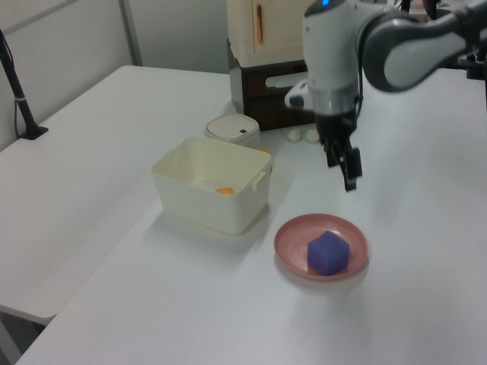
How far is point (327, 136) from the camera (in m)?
0.843
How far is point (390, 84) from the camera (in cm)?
68.1
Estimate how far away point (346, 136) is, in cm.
83.8
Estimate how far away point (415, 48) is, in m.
0.654
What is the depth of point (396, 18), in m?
0.707
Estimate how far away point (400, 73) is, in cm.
66.7
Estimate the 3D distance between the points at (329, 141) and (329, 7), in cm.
26.3
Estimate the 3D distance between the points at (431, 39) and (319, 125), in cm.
24.6
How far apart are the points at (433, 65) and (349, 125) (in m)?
0.189
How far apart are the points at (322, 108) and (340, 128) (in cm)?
5.5
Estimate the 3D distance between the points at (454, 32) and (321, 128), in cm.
26.9
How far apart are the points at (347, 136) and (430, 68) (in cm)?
20.2
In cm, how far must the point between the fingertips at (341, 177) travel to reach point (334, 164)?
4.4
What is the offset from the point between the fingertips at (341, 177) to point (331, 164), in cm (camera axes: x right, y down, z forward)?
-1.4, -2.7, 3.2
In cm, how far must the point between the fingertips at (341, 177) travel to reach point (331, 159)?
4.8
